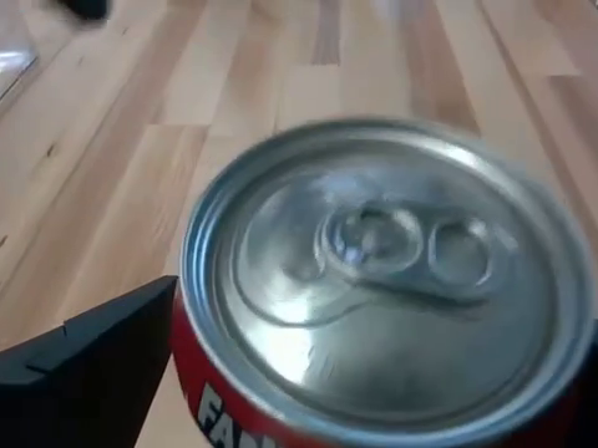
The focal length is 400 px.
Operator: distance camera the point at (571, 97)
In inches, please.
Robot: I'd say 11.0 inches.
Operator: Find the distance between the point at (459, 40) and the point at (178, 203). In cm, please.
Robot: approx 26.7 centimeters
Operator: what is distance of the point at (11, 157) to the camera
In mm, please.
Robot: Depth: 256 millimeters.
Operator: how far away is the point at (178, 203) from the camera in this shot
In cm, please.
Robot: Roughly 22.6 centimeters.
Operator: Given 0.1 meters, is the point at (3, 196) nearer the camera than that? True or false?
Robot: false
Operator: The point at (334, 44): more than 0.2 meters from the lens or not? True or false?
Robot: true
